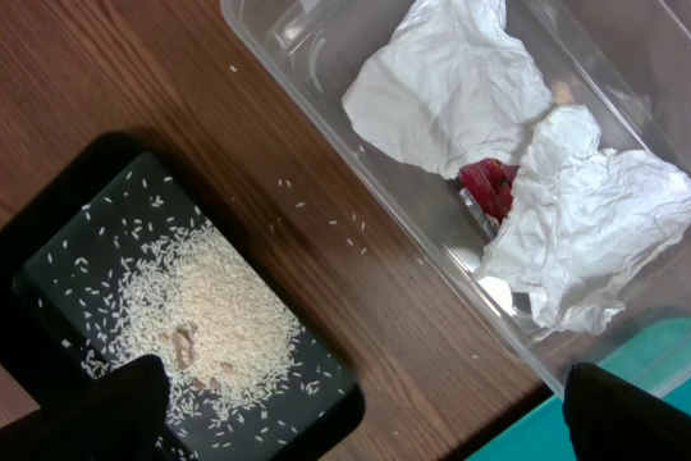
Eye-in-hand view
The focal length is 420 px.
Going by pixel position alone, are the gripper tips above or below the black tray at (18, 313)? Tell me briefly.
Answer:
The gripper tips appear below the black tray at (18, 313) in the picture.
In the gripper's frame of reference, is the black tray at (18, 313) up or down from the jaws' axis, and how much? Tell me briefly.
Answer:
It's 13.1 centimeters down in the gripper's frame.
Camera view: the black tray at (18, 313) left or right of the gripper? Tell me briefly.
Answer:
Going by the photo, left.
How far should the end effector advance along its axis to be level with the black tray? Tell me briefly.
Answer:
Approx. 19.6 centimeters.
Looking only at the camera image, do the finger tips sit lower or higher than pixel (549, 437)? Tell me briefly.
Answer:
The finger tips are higher in the camera image.
